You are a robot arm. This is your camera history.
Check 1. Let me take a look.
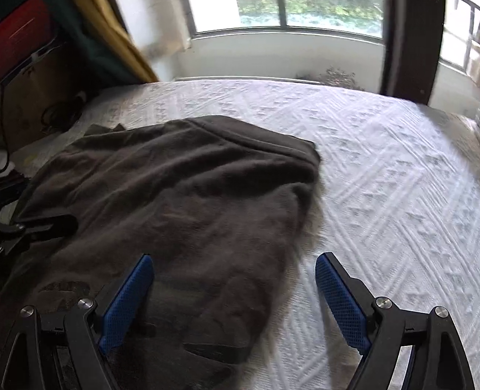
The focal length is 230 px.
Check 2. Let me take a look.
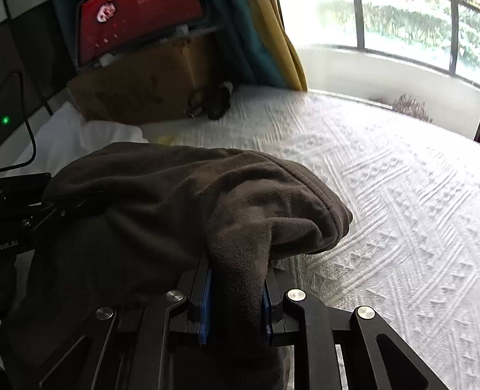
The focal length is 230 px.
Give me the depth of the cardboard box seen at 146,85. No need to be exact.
32 cm

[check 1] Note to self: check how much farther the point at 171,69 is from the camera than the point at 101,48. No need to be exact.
138 cm

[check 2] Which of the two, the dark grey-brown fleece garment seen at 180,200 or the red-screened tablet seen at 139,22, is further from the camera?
The red-screened tablet

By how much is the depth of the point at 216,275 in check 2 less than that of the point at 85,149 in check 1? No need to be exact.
10 cm

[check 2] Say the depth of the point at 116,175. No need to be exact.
14 cm

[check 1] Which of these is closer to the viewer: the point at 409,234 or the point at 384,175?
The point at 409,234

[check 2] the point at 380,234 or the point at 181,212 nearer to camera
The point at 181,212

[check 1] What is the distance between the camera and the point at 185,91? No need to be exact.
27 cm

